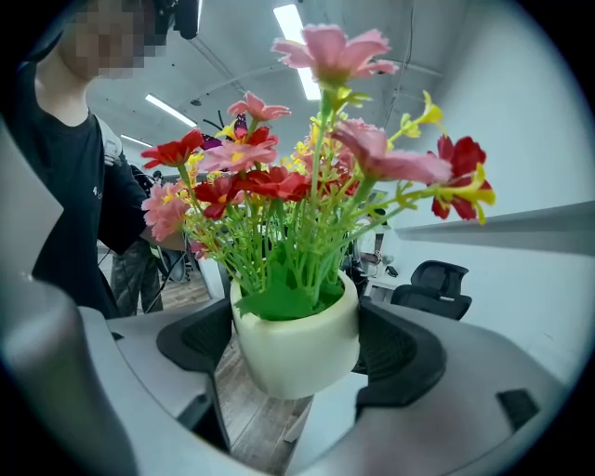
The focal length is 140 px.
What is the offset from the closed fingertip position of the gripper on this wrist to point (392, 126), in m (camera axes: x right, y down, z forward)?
(1.604, -1.802, 1.564)

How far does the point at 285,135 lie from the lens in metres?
2.801

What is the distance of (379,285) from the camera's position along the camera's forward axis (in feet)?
4.938

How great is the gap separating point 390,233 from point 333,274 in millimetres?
2834

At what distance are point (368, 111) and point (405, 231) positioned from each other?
80.39 inches

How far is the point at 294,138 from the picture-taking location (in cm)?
274.2

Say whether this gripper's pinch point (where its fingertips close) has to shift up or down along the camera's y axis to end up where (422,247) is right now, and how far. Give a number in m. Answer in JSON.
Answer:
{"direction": "down", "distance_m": 0.109}

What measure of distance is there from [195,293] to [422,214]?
9.608ft

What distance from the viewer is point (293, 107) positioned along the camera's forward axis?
216.3 cm

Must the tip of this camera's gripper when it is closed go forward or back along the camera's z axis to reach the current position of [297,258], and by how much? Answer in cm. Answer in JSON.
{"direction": "back", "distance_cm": 2.5}

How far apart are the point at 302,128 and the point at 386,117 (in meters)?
1.712

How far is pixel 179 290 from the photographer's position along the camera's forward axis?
146.8cm

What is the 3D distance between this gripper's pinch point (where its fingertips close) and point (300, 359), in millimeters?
49

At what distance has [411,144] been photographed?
154.4 cm

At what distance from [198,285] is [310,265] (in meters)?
2.293

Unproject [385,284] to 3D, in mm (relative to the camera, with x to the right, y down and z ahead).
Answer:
(1105, 603, 1485)

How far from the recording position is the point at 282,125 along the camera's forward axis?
2777 millimetres

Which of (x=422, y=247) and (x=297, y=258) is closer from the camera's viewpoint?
(x=297, y=258)

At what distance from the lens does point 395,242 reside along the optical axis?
2.115 metres

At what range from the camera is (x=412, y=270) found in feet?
4.905

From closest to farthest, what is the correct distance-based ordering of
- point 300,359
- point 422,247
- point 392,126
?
point 300,359 → point 422,247 → point 392,126

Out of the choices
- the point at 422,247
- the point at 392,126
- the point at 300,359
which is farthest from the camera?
the point at 392,126

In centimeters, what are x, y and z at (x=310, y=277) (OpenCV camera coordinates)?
(0.9, 2.6, 8.2)

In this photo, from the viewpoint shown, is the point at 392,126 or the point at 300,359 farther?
the point at 392,126

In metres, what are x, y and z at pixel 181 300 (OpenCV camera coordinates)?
(-1.322, 0.780, 1.301)

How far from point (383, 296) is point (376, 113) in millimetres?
2981
